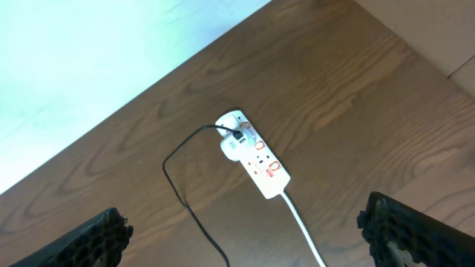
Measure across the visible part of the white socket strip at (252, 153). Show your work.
Actual span ≈ 6.4 cm
Edges: (241, 162), (266, 144)
Span in the image = √((266 - 241)² + (162 - 144)²) = 31 px
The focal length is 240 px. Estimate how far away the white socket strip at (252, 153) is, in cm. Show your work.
Depth = focal length · actual span / span in the image = 240 · 6.4 / 31 = 49.5 cm
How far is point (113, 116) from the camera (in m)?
0.653
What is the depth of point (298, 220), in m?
0.469
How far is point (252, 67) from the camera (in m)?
0.596
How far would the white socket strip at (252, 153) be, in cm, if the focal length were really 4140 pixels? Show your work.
Depth = focal length · actual span / span in the image = 4140 · 6.4 / 31 = 854.7 cm
